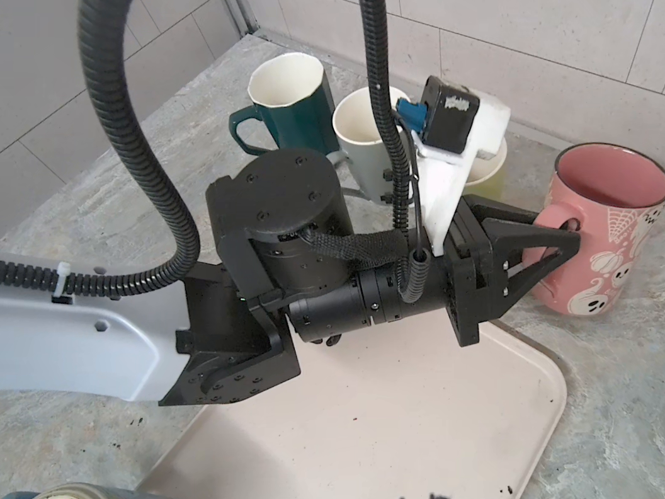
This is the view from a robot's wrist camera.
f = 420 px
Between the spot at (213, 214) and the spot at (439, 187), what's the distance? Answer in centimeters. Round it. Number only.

12

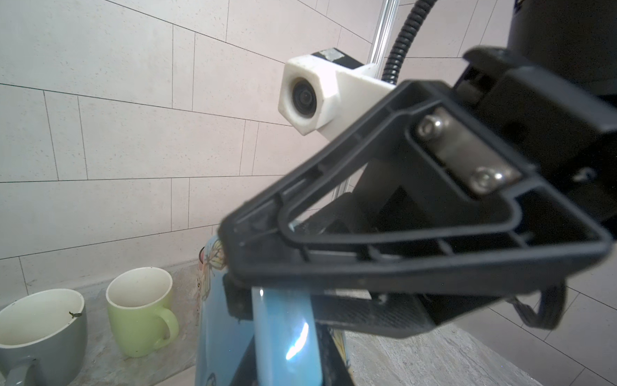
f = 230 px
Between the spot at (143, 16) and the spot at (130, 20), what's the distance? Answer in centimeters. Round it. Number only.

2

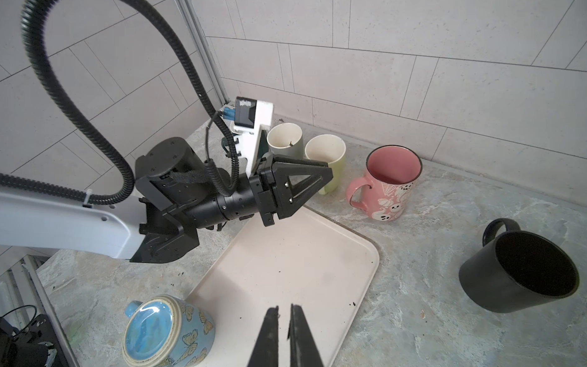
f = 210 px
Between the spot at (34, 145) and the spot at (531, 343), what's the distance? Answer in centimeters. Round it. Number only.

101

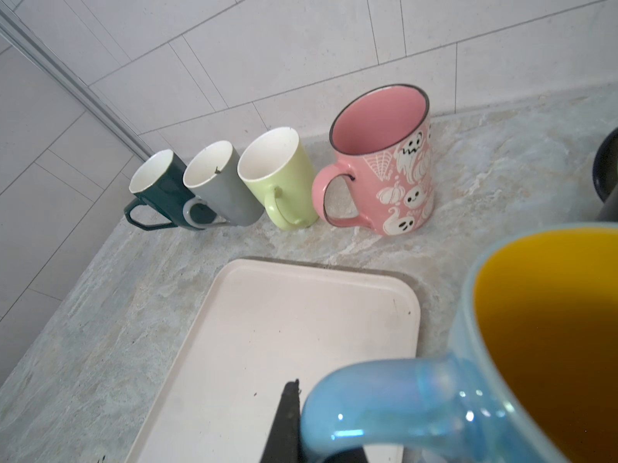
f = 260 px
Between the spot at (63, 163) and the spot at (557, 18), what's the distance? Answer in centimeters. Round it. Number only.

87

